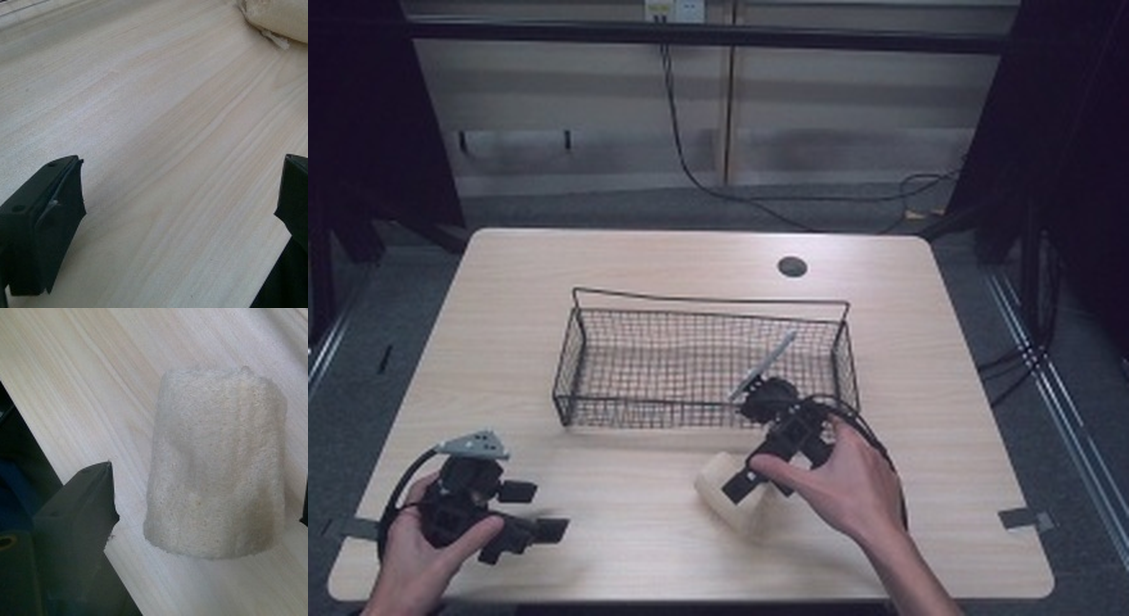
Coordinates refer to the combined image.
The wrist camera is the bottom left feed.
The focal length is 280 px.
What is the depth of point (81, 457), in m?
0.203
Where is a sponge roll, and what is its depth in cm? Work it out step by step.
Pixel: (218, 462)
Opposite edges: (214, 558), (216, 370)
Apparent size = √((216 − 214)² + (558 − 370)²) = 188 px
Actual size ≈ 7.5 cm
Distance = focal length × actual size / apparent size = 280 × 7.5 / 188 = 11.2 cm
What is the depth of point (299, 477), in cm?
15.6
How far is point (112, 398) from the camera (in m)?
0.194
